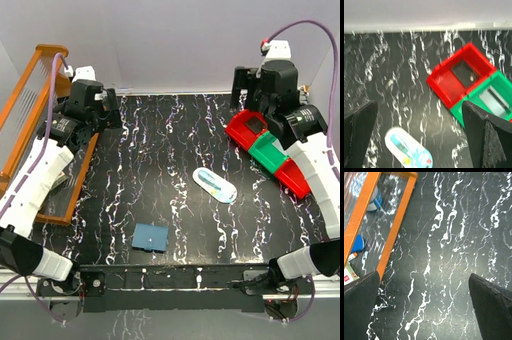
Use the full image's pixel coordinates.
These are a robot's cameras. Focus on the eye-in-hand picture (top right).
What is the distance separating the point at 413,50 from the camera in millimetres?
565

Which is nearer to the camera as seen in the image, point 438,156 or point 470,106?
point 470,106

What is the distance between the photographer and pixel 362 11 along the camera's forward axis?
21.06 inches

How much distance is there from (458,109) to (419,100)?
0.441 feet

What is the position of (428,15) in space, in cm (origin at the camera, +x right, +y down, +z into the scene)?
(0.0, -25.0, 55.2)

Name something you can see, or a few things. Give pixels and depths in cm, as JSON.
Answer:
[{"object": "black card", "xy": [465, 72], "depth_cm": 53.0}, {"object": "pale grey-white card", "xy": [495, 101], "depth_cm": 49.3}, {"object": "white-and-blue oval case", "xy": [407, 151], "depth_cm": 45.5}]

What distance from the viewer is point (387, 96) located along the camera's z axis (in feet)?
1.680

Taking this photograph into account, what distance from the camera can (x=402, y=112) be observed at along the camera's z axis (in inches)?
19.44

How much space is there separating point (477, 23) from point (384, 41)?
363 mm

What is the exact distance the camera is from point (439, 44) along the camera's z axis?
1.868ft

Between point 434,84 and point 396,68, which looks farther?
point 396,68

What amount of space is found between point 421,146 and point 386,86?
230 millimetres

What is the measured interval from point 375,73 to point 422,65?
171 mm

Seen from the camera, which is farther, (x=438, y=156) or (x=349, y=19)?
(x=349, y=19)

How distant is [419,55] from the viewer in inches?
21.95

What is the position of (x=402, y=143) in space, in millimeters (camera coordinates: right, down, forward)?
(-77, 183, 462)

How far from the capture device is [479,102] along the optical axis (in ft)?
1.623

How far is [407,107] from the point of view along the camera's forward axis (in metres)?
0.498
